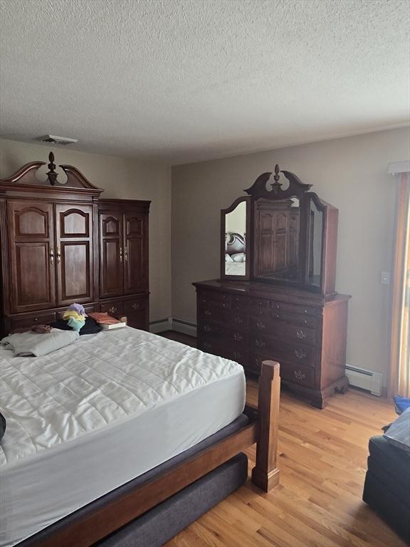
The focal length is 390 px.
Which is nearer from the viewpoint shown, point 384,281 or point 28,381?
point 28,381

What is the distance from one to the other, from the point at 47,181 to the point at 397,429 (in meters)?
3.78

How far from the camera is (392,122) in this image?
3.21 m

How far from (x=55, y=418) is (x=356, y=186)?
3.12 meters

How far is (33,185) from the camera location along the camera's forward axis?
3.61 meters

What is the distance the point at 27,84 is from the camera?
2377 millimetres

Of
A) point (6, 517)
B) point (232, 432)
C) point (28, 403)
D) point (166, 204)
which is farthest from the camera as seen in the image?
point (166, 204)

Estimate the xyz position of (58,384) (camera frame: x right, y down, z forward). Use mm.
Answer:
(-774, 590, 2074)

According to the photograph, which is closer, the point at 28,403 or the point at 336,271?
the point at 28,403

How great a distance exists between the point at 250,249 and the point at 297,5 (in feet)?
9.09

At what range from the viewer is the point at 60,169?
4.35 m

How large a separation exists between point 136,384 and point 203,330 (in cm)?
229

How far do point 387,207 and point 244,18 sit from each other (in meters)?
2.37

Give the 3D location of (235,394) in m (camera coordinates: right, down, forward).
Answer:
(0.18, 0.71, 2.29)

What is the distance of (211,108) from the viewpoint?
285cm

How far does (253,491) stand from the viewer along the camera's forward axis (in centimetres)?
227

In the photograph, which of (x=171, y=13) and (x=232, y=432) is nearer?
(x=171, y=13)

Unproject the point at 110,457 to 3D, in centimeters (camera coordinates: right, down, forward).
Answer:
(-40, 78, 166)

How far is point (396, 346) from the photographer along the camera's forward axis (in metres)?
3.40

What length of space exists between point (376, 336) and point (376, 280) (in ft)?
1.66

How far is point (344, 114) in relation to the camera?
2.97 metres

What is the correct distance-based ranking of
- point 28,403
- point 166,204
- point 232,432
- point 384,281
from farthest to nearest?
point 166,204
point 384,281
point 232,432
point 28,403

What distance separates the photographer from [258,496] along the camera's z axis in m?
2.23
